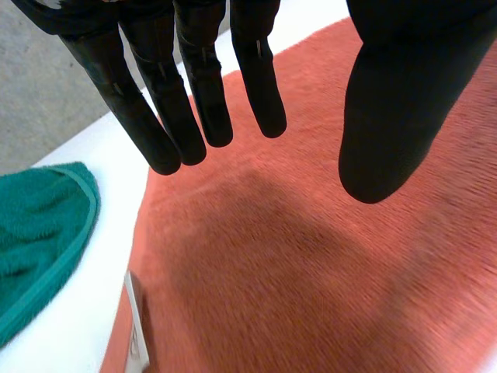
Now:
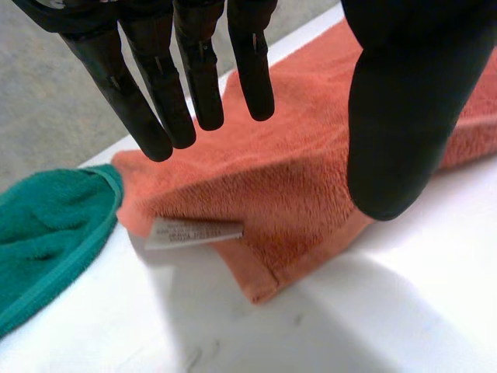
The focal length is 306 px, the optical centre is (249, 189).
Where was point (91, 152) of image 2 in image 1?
[60, 140]
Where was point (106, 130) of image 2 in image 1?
[74, 114]
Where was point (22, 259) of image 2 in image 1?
out of view
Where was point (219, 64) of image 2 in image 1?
hidden
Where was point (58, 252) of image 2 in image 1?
[31, 267]
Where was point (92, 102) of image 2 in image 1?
[56, 85]
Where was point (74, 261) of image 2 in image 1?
[50, 281]
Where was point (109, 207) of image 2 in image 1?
[82, 215]
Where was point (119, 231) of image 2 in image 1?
[95, 244]
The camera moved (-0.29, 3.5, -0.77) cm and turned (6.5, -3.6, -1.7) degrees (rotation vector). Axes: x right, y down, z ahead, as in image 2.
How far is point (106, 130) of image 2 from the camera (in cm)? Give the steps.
Same point in image 1: (74, 114)
Lens distortion: small
Without the rotation = (74, 114) rotated by (-6.5, 3.6, 1.7) degrees = (104, 147)
Disparity in y = 147 - 130 = 17 px
Pixels from centre = 147 - 189 = -42 px
Depth = (focal length * move down - pixels from centre * move ahead) / disparity = (306 * 3.5 - (-42) * (-0.77)) / 17 = (1071 - 32.34) / 17 = 1038.66 / 17 = 61.1 cm
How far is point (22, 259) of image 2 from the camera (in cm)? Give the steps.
Same point in image 1: out of view, so can't triangulate
Depth by eye ≈ 26.7 cm
